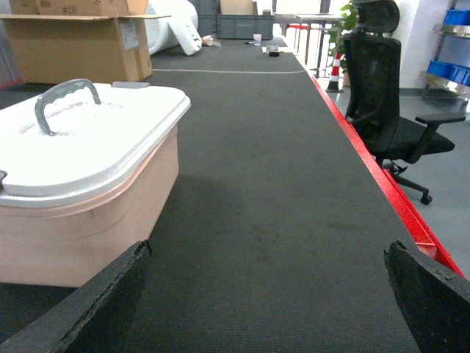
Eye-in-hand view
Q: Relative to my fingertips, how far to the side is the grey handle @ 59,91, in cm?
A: Left: 23.1 cm
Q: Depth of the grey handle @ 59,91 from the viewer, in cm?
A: Approx. 35.2 cm
